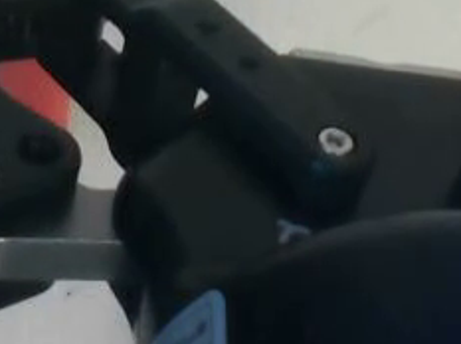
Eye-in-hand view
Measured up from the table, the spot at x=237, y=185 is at 0.24 meters.
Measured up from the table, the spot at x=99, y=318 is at 0.00 meters.
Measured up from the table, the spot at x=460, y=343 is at 0.27 meters.
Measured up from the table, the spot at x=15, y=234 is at 0.24 meters.
